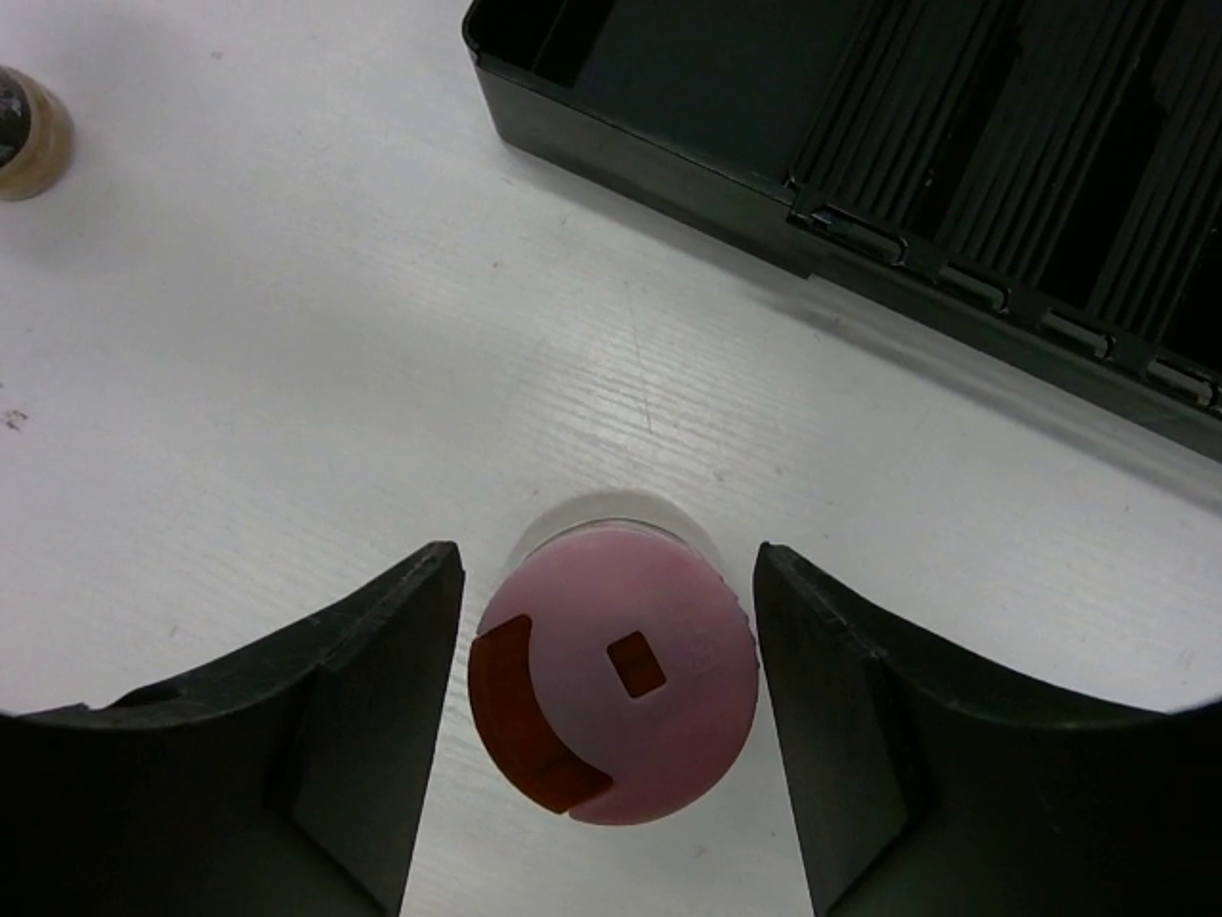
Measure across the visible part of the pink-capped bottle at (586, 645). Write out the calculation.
Actual size ≈ 4.7 cm
Edges: (486, 604), (755, 716)
Apparent size = √((755 − 486)² + (716 − 604)²) = 291 px
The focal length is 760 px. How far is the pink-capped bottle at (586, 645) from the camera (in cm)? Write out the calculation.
Depth = focal length × actual size / apparent size = 760 × 4.7 / 291 = 12.3 cm
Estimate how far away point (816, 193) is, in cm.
17.9
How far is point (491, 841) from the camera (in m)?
0.22
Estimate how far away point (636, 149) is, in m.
0.19
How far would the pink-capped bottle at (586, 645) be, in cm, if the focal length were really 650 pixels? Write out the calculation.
Depth = focal length × actual size / apparent size = 650 × 4.7 / 291 = 10.5 cm
